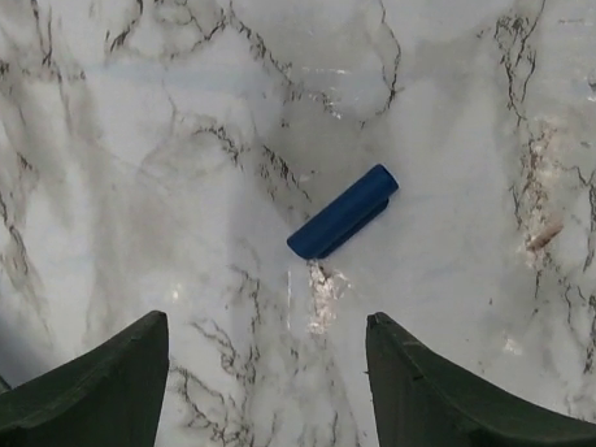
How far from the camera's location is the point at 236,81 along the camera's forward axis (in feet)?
0.583

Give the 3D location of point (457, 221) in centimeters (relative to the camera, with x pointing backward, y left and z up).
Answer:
(-17.6, -5.5, 0.0)

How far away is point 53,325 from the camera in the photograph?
22.0 centimetres

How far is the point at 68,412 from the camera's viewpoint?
77 millimetres

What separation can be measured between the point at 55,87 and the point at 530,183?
0.172 meters

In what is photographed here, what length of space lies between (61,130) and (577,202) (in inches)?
7.30

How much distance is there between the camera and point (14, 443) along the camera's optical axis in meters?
0.062

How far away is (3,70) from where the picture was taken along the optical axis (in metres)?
0.192

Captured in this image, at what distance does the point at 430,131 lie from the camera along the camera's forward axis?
6.71 inches

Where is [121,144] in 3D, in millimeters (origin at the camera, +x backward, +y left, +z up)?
(-192, 66, 29)

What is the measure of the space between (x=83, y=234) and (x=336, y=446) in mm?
138

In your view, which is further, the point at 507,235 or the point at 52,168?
the point at 52,168

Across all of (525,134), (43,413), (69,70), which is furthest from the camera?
(69,70)

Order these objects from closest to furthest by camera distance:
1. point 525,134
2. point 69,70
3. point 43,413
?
point 43,413 → point 525,134 → point 69,70

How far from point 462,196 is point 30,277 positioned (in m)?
0.179

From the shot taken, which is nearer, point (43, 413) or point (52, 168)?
point (43, 413)

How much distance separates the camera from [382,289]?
18.8 centimetres

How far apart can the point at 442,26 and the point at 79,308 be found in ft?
0.582

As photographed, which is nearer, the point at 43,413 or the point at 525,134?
the point at 43,413

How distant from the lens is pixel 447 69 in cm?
16.5

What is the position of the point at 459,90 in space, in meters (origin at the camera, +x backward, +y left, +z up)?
(-0.165, -0.051, 0.042)

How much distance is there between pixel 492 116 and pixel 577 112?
0.082 feet

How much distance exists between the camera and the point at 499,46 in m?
0.160
